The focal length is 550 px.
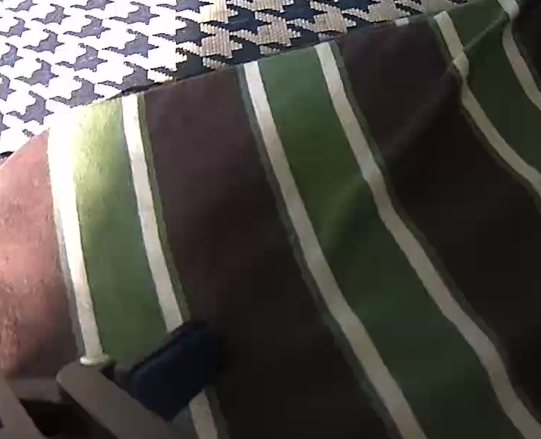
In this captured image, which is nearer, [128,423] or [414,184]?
[128,423]

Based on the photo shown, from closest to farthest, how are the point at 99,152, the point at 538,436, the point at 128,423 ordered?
the point at 128,423
the point at 538,436
the point at 99,152

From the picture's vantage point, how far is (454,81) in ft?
0.585

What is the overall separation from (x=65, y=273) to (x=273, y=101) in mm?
93

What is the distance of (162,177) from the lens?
0.185m

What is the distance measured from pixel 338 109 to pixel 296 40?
51 millimetres

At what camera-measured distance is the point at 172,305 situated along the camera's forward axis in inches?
6.41

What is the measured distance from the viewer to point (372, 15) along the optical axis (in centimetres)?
22.0

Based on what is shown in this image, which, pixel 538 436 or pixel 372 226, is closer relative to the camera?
pixel 538 436

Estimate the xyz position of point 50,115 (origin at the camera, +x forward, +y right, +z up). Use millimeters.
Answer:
(222, -97, 43)

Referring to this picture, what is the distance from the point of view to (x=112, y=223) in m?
0.180

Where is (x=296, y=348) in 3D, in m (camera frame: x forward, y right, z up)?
(0.147, 0.006, -0.035)

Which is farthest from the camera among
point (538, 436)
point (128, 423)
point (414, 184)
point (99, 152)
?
point (99, 152)

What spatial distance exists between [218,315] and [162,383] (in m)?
0.046

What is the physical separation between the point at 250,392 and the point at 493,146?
11.0 centimetres

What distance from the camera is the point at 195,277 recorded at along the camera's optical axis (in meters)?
0.166

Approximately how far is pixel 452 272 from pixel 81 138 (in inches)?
5.32

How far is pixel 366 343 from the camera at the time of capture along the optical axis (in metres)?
0.143

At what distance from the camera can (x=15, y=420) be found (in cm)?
8.0

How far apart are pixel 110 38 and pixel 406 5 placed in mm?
135

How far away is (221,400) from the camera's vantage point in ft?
0.470

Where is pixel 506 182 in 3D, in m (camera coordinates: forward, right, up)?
(0.161, 0.074, 0.011)

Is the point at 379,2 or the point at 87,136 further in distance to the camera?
the point at 379,2
